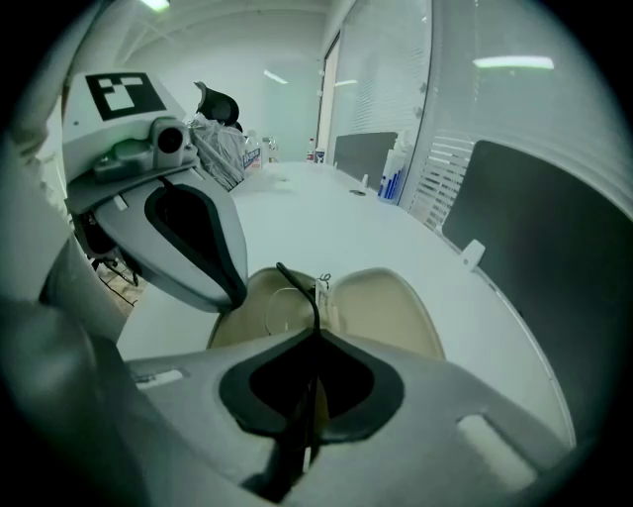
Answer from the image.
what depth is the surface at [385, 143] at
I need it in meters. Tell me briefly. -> In camera coordinates, the surface at [385, 143] has a depth of 0.491 meters.
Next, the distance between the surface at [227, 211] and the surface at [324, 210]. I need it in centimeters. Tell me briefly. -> From the surface at [227, 211] to the surface at [324, 210] it is 30.8 centimeters.
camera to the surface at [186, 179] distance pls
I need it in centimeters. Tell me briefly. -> The surface at [186, 179] lies at roughly 8.9 centimeters from the camera.
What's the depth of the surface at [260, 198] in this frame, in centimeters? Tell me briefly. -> The z-distance from the camera to the surface at [260, 198] is 43.5 centimeters.
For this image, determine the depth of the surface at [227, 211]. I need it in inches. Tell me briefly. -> The surface at [227, 211] appears at a camera distance of 4.3 inches.
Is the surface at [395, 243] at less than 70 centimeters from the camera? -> yes
